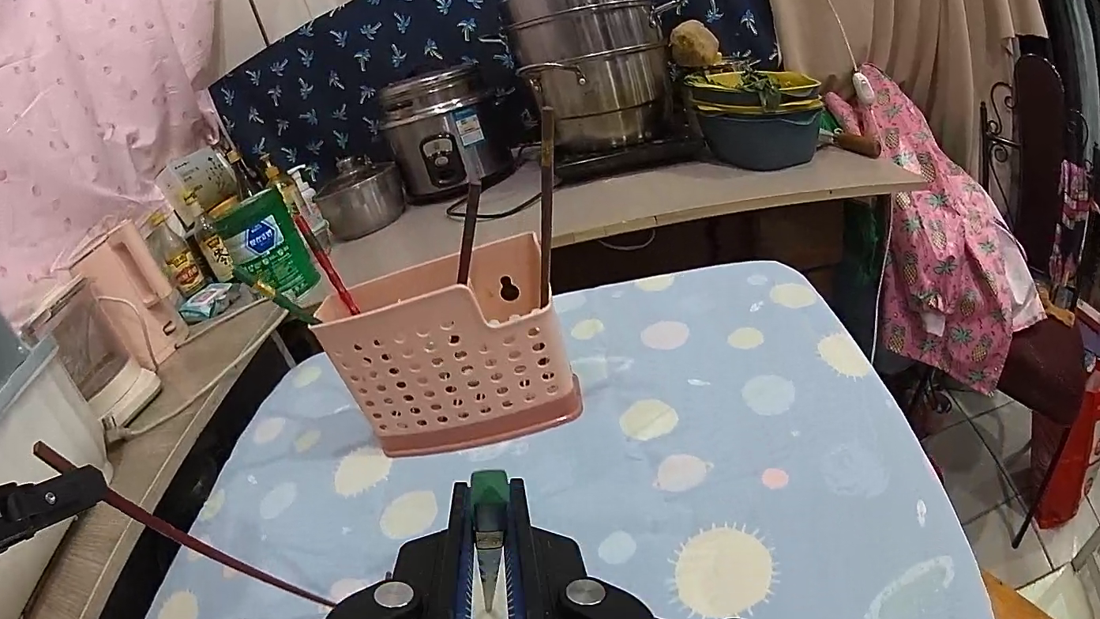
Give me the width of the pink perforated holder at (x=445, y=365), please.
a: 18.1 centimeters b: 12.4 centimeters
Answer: a
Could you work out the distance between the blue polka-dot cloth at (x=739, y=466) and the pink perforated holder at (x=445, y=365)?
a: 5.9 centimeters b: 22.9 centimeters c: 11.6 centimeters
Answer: b
